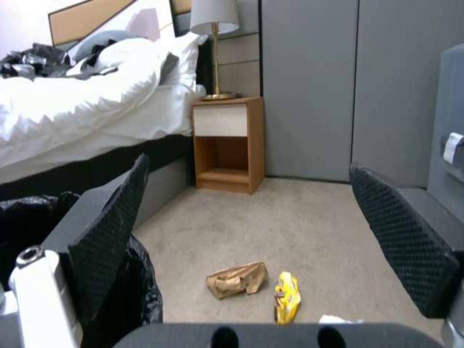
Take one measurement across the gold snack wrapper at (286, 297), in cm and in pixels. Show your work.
Physical span ≈ 7.4 cm
Edge pixels: (274, 297), (300, 297)
Apparent span = 300 - 274 = 26 px
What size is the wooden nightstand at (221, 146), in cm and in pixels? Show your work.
Physical span ≈ 45.1 cm
Edge pixels: (194, 147), (264, 145)
Apparent span = sqrt((264 - 194)^2 + (147 - 145)^2) = 70 px
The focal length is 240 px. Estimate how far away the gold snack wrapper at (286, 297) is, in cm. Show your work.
Distance from the camera = focal length * physical span / apparent span = 240 * 7.4 / 26 = 68.3 cm
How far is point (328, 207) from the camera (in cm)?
121.0
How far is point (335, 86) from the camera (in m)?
1.398
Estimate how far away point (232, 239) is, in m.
1.015
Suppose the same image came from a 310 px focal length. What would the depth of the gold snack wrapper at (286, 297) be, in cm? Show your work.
Distance from the camera = focal length * physical span / apparent span = 310 * 7.4 / 26 = 88.2 cm
